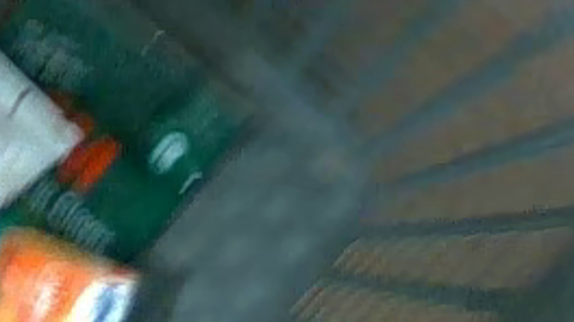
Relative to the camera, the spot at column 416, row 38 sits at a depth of 12.2 in.
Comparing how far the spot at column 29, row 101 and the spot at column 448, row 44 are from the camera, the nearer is the spot at column 448, row 44.
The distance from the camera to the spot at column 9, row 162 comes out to 14.8 in.
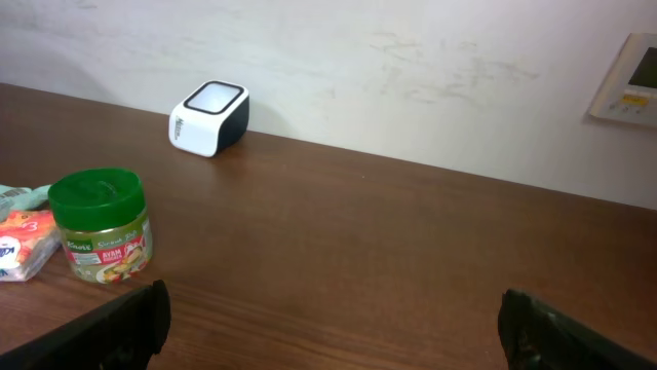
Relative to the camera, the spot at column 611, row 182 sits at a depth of 23.2 in.
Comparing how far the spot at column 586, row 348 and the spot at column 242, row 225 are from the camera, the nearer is the spot at column 586, row 348.
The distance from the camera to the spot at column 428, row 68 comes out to 21.6 in.
